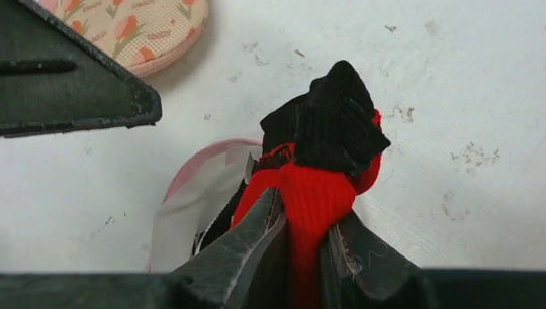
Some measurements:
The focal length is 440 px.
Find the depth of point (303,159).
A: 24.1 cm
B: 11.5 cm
B
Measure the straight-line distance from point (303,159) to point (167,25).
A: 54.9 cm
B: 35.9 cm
B
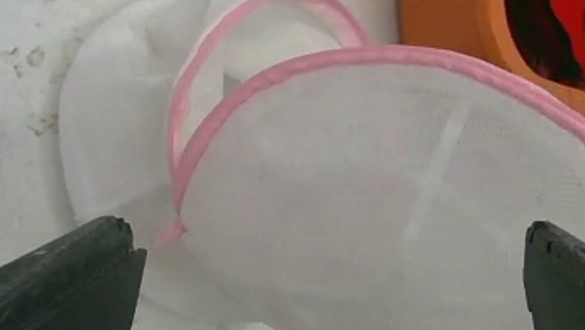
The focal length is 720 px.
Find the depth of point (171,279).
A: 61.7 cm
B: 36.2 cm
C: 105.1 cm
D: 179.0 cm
B
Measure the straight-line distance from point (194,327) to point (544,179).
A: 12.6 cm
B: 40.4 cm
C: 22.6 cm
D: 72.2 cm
C
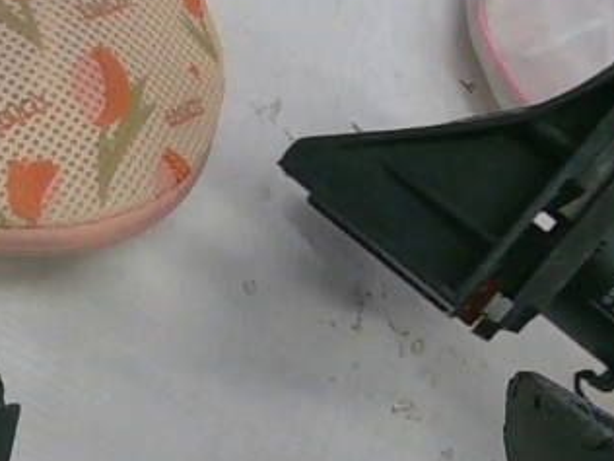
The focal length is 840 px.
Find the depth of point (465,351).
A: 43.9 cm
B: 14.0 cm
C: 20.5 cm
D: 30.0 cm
A
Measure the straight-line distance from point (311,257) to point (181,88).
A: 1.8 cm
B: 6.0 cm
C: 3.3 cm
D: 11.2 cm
D
